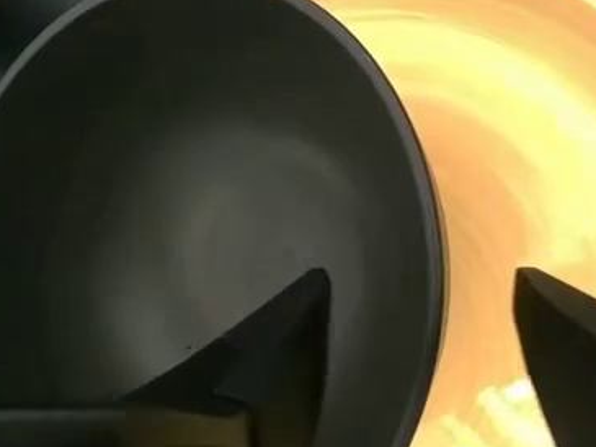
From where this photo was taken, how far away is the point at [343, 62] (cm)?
11.0cm

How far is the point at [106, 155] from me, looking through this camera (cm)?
16.5cm

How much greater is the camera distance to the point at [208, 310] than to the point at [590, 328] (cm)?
10.3cm

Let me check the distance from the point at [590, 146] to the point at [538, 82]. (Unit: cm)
2.4cm

